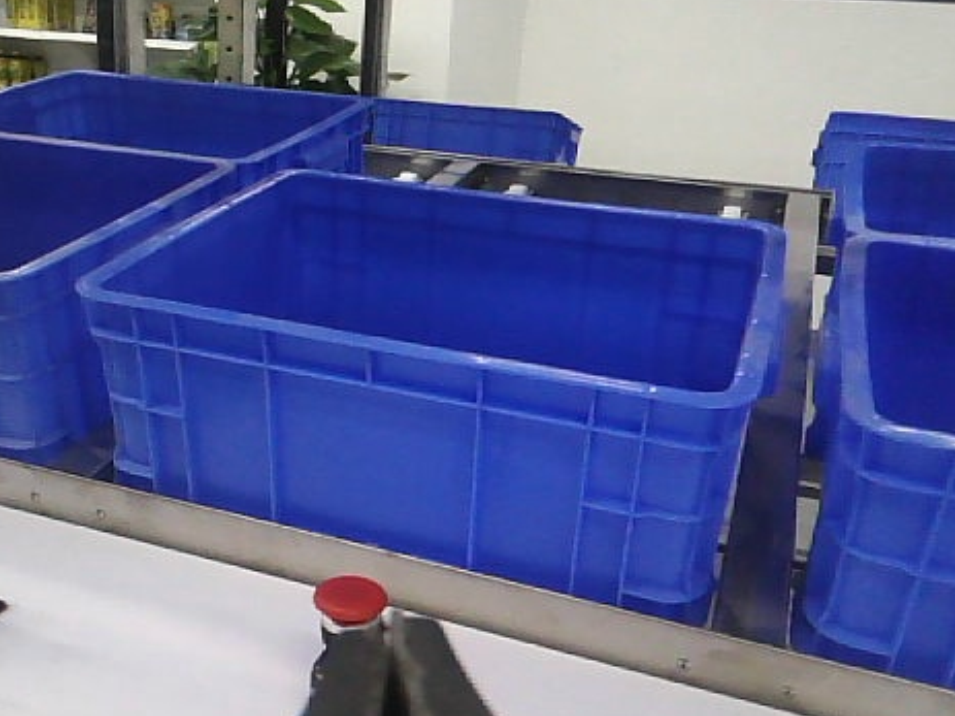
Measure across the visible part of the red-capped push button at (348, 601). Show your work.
True size: about 3.7 cm
Edge pixels: (314, 601), (386, 601)
Size in pixels = 386 - 314 = 72 px
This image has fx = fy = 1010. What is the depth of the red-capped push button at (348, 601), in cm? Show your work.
Depth = focal length * true size / size in pixels = 1010 * 3.7 / 72 = 51.9 cm
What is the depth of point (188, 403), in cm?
67.2
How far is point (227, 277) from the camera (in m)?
0.834
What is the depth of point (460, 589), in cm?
64.0
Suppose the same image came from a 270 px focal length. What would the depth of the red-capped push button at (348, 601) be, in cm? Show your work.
Depth = focal length * true size / size in pixels = 270 * 3.7 / 72 = 13.9 cm
